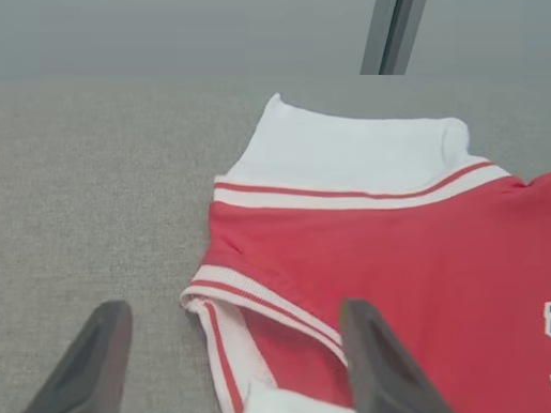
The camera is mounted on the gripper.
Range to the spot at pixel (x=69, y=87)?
It's roughly 15.0 in from the lens.
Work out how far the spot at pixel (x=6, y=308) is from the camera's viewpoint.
About 7.8 in from the camera.
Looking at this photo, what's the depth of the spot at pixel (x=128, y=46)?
26.4 in or so.
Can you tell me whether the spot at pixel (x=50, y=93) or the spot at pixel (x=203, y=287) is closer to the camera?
The spot at pixel (x=203, y=287) is closer.
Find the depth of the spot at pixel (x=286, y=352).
That's 7.5 in.
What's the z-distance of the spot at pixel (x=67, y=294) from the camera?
Looks like 8.1 in.
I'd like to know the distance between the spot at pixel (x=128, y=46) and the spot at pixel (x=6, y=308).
Best guess: 21.0 in.
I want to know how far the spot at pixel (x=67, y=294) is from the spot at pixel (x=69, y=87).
My estimate is 8.7 in.
